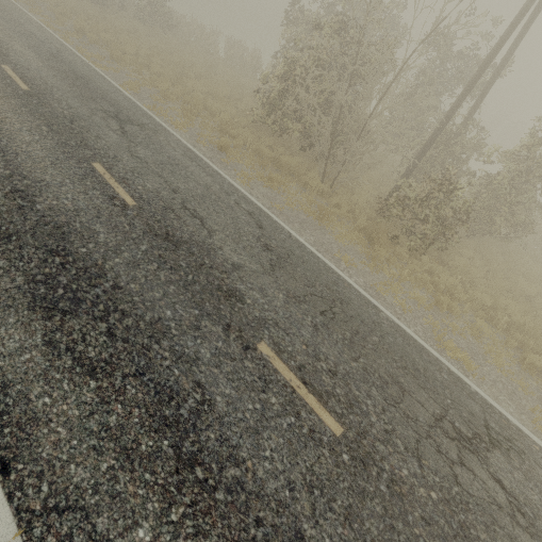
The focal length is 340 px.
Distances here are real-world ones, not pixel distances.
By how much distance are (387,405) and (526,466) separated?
266 cm

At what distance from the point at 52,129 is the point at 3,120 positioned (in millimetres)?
1002

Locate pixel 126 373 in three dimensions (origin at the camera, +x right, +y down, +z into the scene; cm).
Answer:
(-193, 134, 447)

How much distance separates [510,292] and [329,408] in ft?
32.9

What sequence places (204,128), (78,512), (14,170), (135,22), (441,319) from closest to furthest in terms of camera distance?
1. (78,512)
2. (14,170)
3. (441,319)
4. (204,128)
5. (135,22)

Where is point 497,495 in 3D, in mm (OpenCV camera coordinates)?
(3354, 3328, 5424)

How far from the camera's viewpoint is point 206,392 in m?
4.71

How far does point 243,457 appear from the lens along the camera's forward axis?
4.29 m

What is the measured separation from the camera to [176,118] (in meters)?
12.4

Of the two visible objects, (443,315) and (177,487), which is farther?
(443,315)

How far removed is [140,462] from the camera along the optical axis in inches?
151

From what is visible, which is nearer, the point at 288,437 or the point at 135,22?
the point at 288,437

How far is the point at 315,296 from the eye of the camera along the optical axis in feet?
24.1

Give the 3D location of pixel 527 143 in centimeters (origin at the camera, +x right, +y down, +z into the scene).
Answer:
(818, -413, 1121)

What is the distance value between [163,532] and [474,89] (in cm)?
1848

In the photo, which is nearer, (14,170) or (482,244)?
(14,170)

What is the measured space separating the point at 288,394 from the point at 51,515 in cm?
309

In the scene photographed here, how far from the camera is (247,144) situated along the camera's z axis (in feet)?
42.2

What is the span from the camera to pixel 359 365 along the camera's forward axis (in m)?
6.28

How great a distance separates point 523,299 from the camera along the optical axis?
39.2 feet

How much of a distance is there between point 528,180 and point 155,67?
1603cm

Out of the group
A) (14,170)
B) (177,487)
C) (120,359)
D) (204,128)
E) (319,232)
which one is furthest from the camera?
(204,128)
